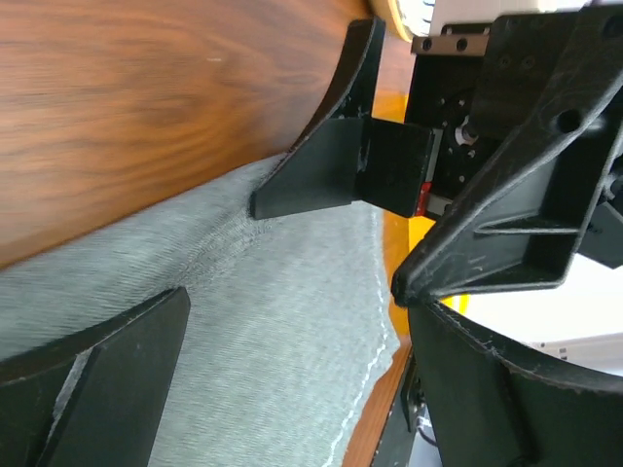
Question: Compute the depth of the point at column 331, row 198 in camera coordinates. Answer in meters.
Answer: That's 0.217 m.

Question: Give the depth of the point at column 589, row 236 relative to the camera. Answer in meters.
Answer: It's roughly 0.236 m from the lens.

Question: what's the real distance the point at column 331, row 198 to the point at column 589, row 236
Answer in meters.
Answer: Best guess: 0.166 m.

Question: How far away from the viewer does the point at column 516, row 303 sit? Answer in meters.
Answer: I'd estimate 0.778 m.

Question: Guess how far the point at column 274, row 241 is from the lens. Answer in meters.
Answer: 0.219 m.

Question: Depth reading at the point at column 520, row 114? Answer in meters.
Answer: I'd say 0.154 m.

Question: Which sits closer to the camera, the point at column 210, row 53 or the point at column 156, row 260, in this frame?
Answer: Going with the point at column 156, row 260.

